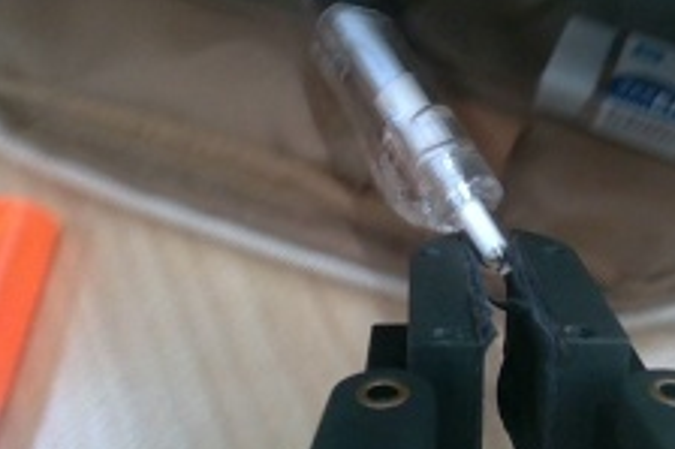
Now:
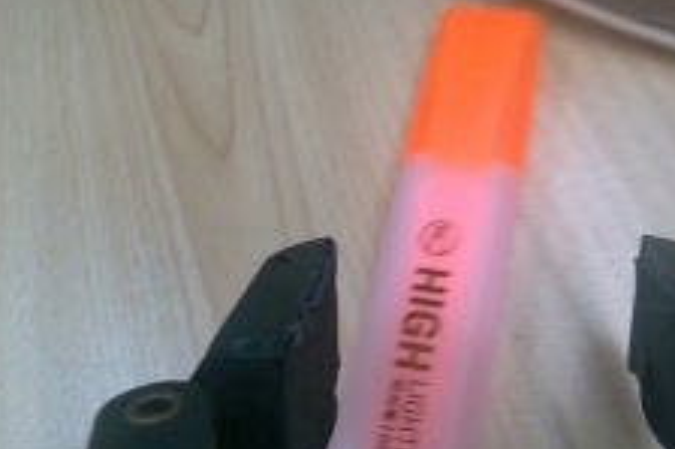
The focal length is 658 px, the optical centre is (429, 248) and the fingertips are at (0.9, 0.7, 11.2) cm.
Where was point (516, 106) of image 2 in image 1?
out of view
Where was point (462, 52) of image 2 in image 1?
out of view
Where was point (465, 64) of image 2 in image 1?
out of view
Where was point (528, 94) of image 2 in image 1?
[36, 285]
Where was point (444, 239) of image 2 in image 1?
out of view
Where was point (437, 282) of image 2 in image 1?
out of view
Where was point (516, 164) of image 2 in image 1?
out of view
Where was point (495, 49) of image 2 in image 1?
out of view
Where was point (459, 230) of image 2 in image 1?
out of view
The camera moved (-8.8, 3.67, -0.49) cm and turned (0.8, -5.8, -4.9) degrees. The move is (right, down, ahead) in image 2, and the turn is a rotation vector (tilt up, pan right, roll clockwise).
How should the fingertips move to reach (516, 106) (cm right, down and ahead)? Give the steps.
In image 1: out of view, so can't triangulate
Depth by eye ≈ 13.2 cm
Right of the camera = (x − centre x) × depth / focal length = (516 − 429) × 13.2 / 658 = 1.7 cm
Down from the camera = (y − centre y) × depth / focal length = (106 − 248) × 13.2 / 658 = -2.8 cm
Offset = (right, down, depth) − fingertips = (1.7, -2.8, 13.2) − (0.9, 0.7, 11.2) = (0.8, -3.5, 2.0) cm
Between the fingers? no
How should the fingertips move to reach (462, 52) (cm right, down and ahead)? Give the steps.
In image 1: out of view, so can't triangulate
Depth by eye ≈ 13.5 cm
Right of the camera = (x − centre x) × depth / focal length = (462 − 429) × 13.5 / 658 = 0.7 cm
Down from the camera = (y − centre y) × depth / focal length = (52 − 248) × 13.5 / 658 = -4.0 cm
Offset = (right, down, depth) − fingertips = (0.7, -4.0, 13.5) − (0.9, 0.7, 11.2) = (-0.2, -4.7, 2.3) cm
Between the fingers? no
